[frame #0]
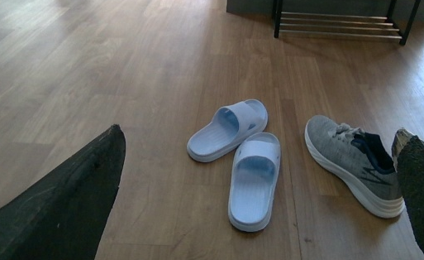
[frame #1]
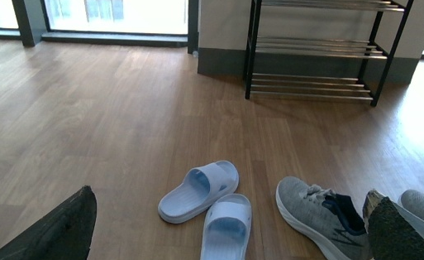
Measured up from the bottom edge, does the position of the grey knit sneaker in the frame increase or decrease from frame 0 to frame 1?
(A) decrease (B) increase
A

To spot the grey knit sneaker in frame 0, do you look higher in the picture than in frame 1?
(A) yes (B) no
A

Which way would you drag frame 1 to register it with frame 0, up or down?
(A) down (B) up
B

